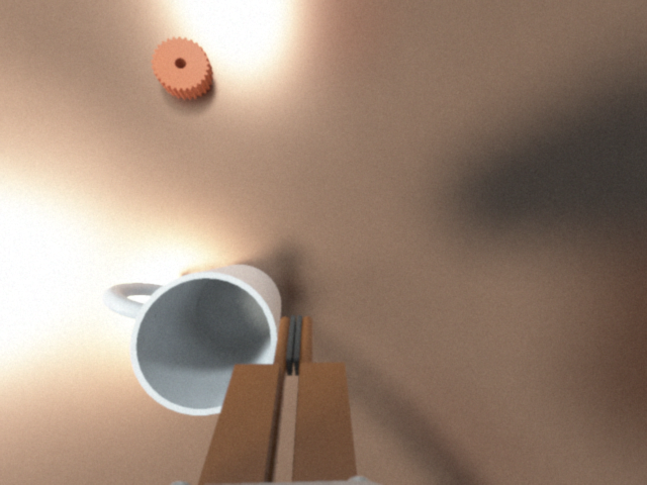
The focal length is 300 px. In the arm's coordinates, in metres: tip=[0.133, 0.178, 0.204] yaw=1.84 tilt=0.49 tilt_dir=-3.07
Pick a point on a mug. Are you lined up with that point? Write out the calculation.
Mug: at (198, 332)
Where the gripper would land: (292, 288)
Error right in the image ≈ -0.075 m
Error up in the image ≈ -0.031 m
Image right, in the arm's axes = (cos(yaw), sin(yaw)) = (cos(1.84), sin(1.84)) = (-0.266, 0.964)
Image up, in the arm's axes = (-sin(yaw), cos(yaw)) = (-0.964, -0.266)
Move = error right × image right + error up × image up = -0.075 × (-0.266, 0.964) + (-0.031) × (-0.964, -0.266) = (0.050, -0.064) m
New position = tip + move = (0.133, 0.178) + (0.050, -0.064) = (0.183, 0.114) m
Length of the move = √(0.050² + (-0.064)²) = 0.081 m
Lined up (within 0.02 m)? 0.081 ≥ 0.02, so no
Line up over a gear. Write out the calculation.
Gear: at (176, 61)
Where the gripper would land: (292, 288)
Error right in the image ≈ -0.092 m
Error up in the image ≈ 0.190 m
Image right, in the arm's axes = (cos(yaw), sin(yaw)) = (cos(1.84), sin(1.84)) = (-0.266, 0.964)
Image up, in the arm's axes = (-sin(yaw), cos(yaw)) = (-0.964, -0.266)
Move = error right × image right + error up × image up = -0.092 × (-0.266, 0.964) + 0.190 × (-0.964, -0.266) = (-0.159, -0.139) m
New position = tip + move = (0.133, 0.178) + (-0.159, -0.139) = (-0.026, 0.039) m
Length of the move = √((-0.159)² + (-0.139)²) = 0.211 m
Lined up before the move (within 0.02 m)? 0.211 ≥ 0.02, so no
